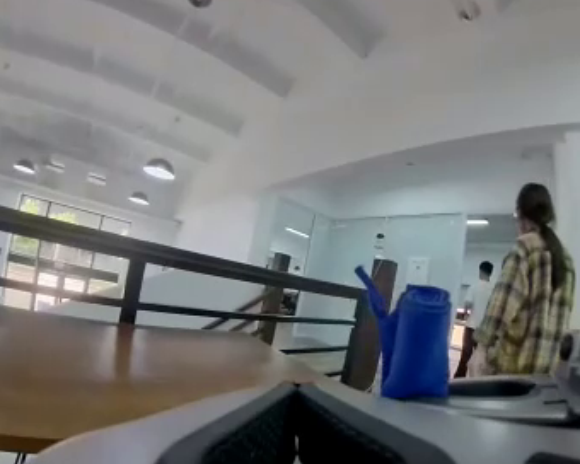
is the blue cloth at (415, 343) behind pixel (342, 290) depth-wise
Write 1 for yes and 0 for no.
0
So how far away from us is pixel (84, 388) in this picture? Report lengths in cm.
32.5 cm.
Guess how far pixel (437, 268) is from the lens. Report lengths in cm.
About 334.6 cm from the camera.
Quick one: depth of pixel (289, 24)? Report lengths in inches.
102.3 in.
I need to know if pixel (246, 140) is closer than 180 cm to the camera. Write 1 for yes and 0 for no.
0
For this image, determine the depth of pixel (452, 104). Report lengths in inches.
The camera is 67.3 in from pixel (452, 104).
